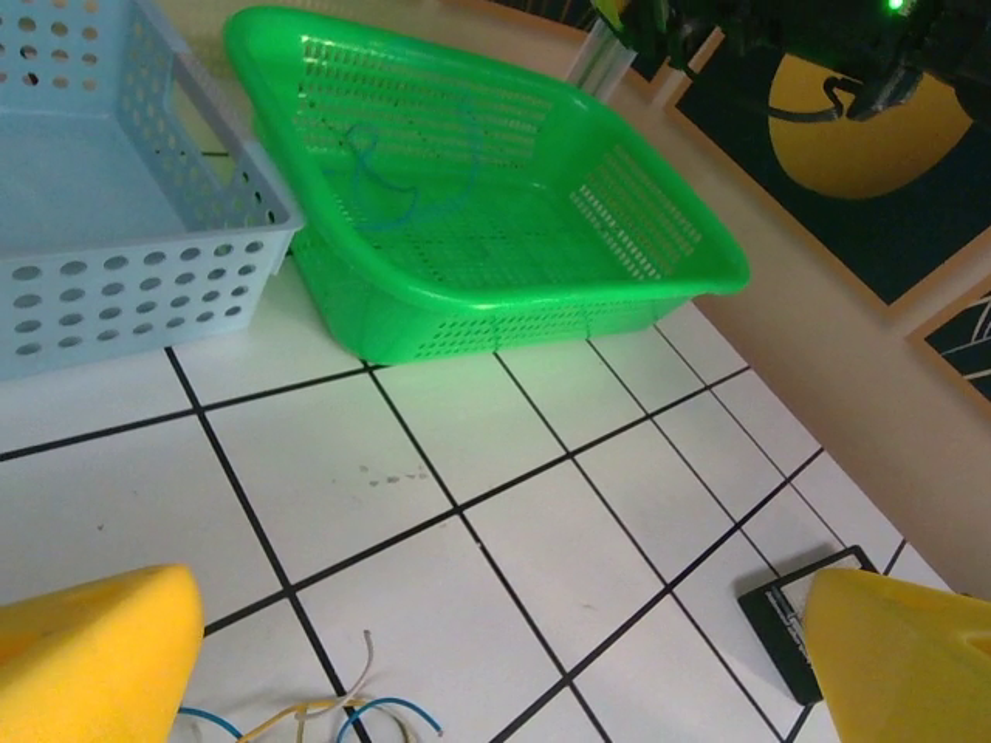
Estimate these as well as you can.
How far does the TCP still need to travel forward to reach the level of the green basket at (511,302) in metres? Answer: 0.22 m.
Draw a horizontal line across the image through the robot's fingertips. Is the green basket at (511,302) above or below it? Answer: Above.
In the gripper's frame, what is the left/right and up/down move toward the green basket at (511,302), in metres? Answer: 0.01 m right and 0.03 m down.
